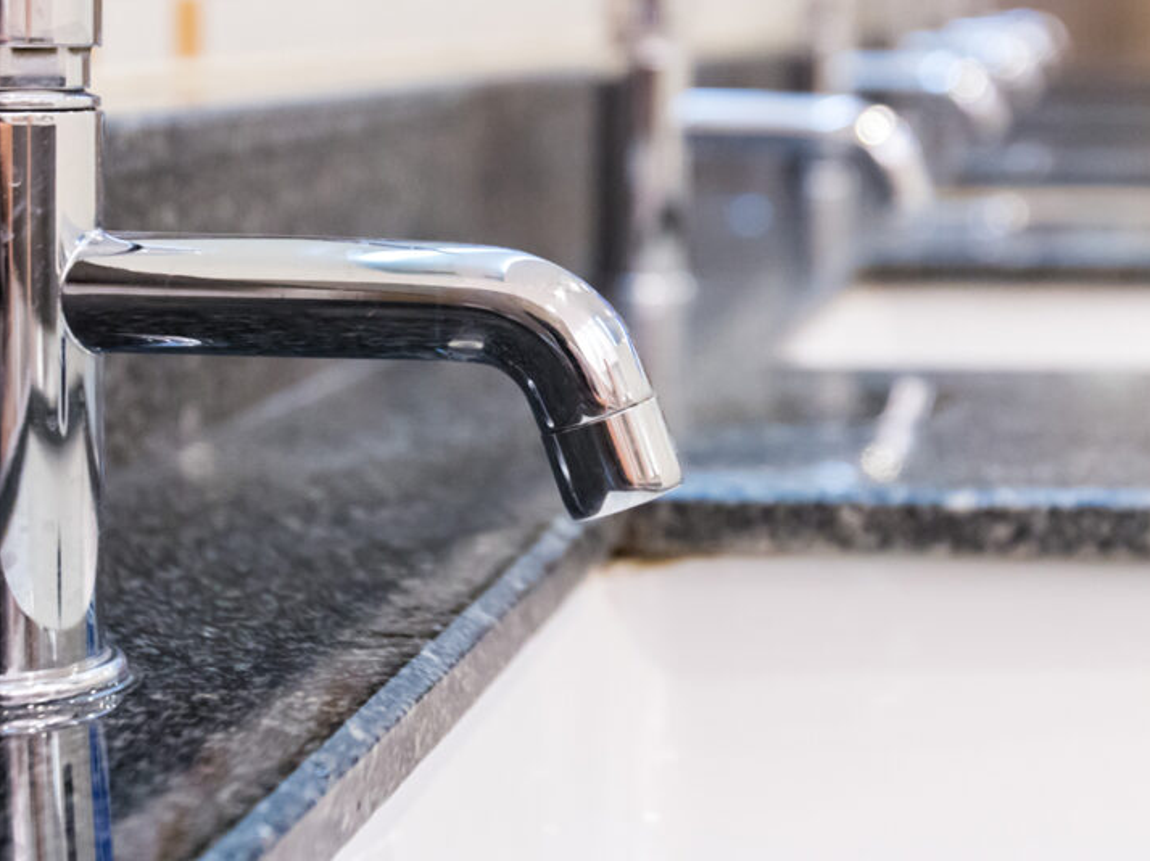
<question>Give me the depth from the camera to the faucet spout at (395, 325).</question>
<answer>66.7cm, roughly.</answer>
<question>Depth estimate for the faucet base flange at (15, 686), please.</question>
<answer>Its depth is about 67.8cm.</answer>
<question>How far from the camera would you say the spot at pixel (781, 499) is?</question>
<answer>It's 81.7cm away.</answer>
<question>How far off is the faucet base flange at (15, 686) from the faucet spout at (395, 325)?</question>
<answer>~10.4cm</answer>
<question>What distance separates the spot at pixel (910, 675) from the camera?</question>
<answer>81.2cm from the camera.</answer>
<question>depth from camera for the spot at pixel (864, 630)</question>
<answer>Looks like 81.5cm.</answer>
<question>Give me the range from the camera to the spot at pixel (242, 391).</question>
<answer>That's 91.1cm.</answer>
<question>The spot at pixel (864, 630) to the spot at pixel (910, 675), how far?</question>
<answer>~1.5cm</answer>
